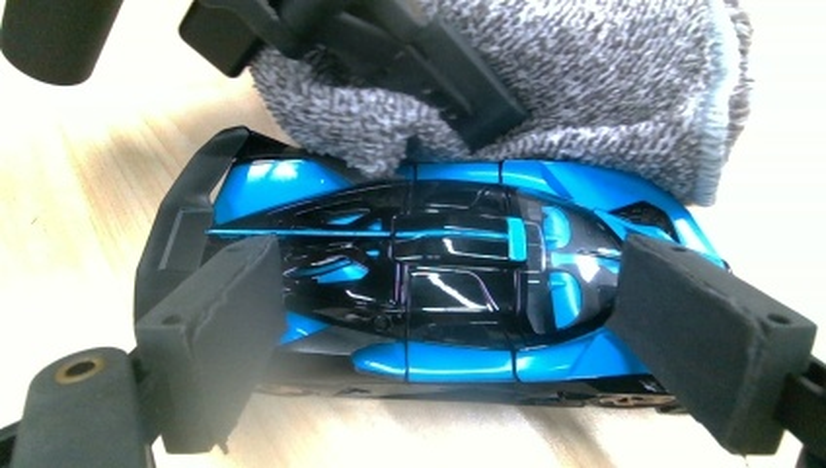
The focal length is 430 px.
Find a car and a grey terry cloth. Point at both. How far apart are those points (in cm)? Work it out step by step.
Car: pixel (450, 258), depth ≈ 9.7 cm
Grey terry cloth: pixel (624, 71), depth ≈ 11.1 cm
Offset in the image plane ≈ 6.7 cm
Depth offset = 11.1 − 9.7 = 1.4 cm
Total distance = √(offset in the image plane² + depth offset²) = √(6.7² + 1.4²) = 6.8 cm
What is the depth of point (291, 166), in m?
0.12
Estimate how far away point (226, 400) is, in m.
0.07
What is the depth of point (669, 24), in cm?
10.9
